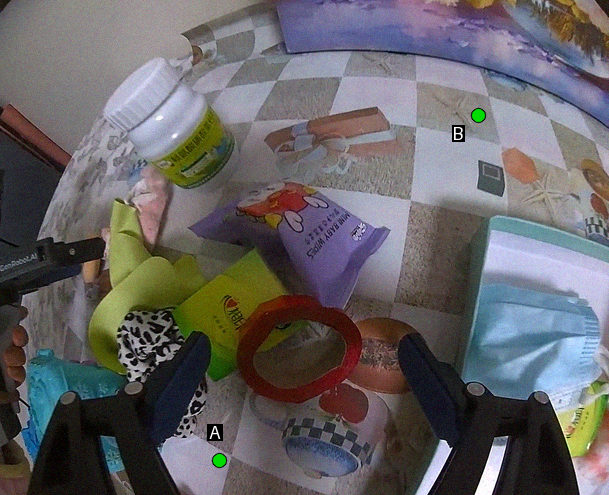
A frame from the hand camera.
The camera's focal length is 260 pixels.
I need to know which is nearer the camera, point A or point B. point A
